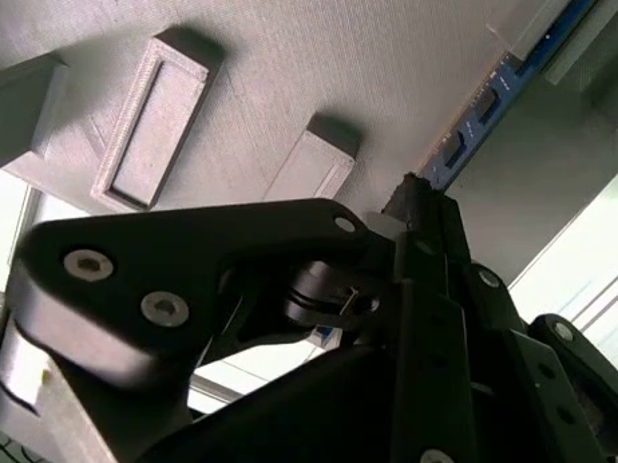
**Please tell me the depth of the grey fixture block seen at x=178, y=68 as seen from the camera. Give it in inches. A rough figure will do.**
Around 6 inches

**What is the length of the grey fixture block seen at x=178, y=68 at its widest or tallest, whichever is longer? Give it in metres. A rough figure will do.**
Around 0.06 metres

